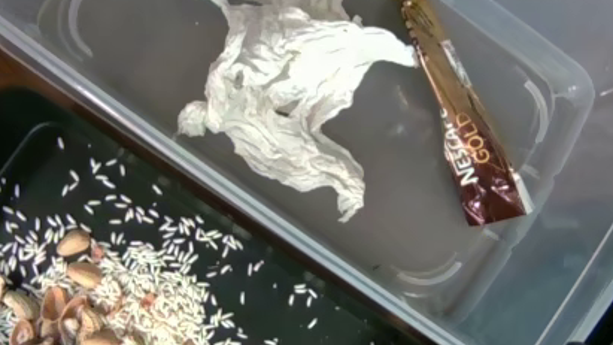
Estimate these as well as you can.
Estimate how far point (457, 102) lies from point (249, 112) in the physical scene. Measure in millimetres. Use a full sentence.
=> Point (249, 112) and point (457, 102) are 114 mm apart.
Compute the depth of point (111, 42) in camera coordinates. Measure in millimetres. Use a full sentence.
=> Relative to the camera, point (111, 42) sits at a depth of 285 mm.
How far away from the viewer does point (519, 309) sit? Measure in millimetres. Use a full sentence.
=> The depth of point (519, 309) is 223 mm.
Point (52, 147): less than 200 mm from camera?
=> No.
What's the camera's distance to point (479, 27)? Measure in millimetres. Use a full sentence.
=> Point (479, 27) is at a depth of 302 mm.
